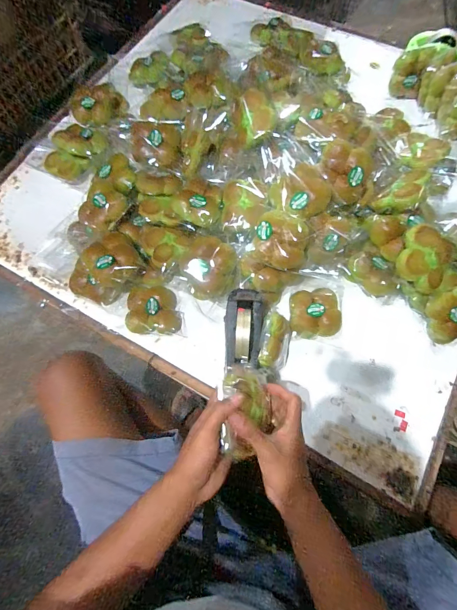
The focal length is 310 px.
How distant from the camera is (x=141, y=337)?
69.0cm

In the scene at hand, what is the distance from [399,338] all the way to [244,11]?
1168mm

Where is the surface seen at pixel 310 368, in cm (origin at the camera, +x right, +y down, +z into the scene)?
(17.4, 13.5, 66.4)

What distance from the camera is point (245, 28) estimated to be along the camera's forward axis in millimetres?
1019

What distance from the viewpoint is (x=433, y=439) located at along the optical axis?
599 mm

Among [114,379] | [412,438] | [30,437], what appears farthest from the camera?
[30,437]

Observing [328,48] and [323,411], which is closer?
[323,411]

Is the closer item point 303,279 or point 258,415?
point 258,415

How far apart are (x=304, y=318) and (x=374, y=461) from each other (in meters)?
0.301

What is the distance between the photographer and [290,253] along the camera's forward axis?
610 mm

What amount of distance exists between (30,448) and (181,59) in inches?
45.17

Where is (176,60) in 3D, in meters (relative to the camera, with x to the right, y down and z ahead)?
(-0.146, -0.683, 0.877)

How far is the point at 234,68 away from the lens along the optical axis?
928mm

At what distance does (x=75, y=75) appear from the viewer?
93.9 centimetres

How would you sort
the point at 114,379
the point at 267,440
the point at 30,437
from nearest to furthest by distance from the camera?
the point at 267,440 < the point at 114,379 < the point at 30,437

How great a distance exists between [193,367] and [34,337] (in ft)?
1.920

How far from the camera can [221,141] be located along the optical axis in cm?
78.7

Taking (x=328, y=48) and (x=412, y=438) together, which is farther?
(x=328, y=48)

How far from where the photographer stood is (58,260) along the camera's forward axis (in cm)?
77.2

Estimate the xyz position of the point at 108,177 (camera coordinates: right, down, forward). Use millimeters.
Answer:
(-290, -307, 756)

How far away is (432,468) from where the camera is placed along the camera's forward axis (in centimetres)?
58.0

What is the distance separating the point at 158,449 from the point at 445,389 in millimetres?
565

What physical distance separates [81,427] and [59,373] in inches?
3.51
